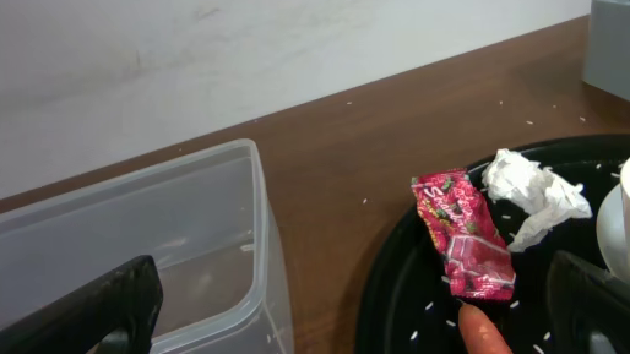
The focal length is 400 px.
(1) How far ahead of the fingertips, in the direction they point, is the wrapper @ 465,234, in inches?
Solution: Something like 6.7 in.
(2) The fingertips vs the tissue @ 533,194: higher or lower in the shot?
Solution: In the shot, the fingertips appear lower than the tissue @ 533,194.
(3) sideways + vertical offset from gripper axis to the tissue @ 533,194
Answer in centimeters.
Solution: It's 14.1 cm to the right and 10.9 cm down.
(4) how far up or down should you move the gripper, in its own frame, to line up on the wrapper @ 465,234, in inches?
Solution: Move the gripper 5.2 in down.
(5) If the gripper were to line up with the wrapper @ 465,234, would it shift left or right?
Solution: Hmm, right.
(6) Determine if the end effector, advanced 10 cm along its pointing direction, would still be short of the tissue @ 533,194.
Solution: Yes
